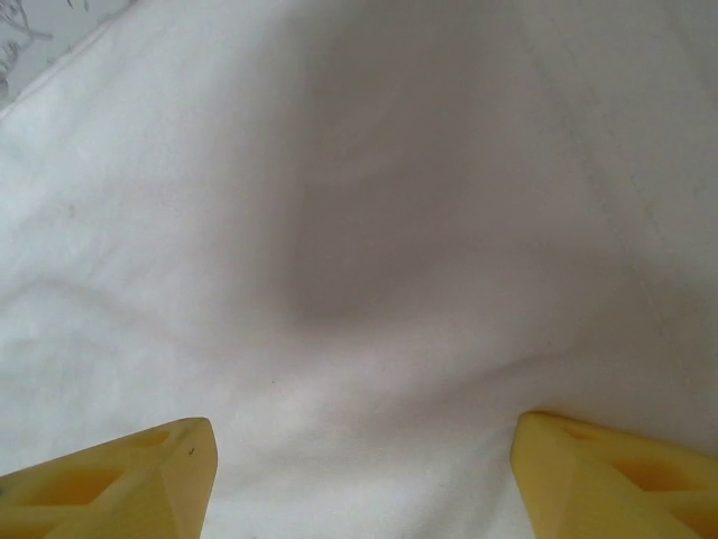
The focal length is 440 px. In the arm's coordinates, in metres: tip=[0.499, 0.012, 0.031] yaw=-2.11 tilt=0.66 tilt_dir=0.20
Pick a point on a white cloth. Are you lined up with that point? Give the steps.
White cloth: pixel (357, 233)
Spot straight below the gripper: (392, 419)
Error right in the image ≈ -0.007 m
Error up in the image ≈ 0.046 m
Image right, in the arm's axes = (cos(yaw), sin(yaw)) = (cos(-2.11), sin(-2.11)) = (-0.513, -0.858)
Image up, in the arm's axes = (-sin(yaw), cos(yaw)) = (0.858, -0.513)
Move = error right × image right + error up × image up = -0.007 × (-0.513, -0.858) + 0.046 × (0.858, -0.513) = (0.043, -0.018) m
New position = tip + move = (0.499, 0.012) + (0.043, -0.018) = (0.542, -0.006) m
Distance to move = √(0.043² + (-0.018)²) = 0.047 m
Lined up (within 0.02 m)? 0.047 ≥ 0.02, so no
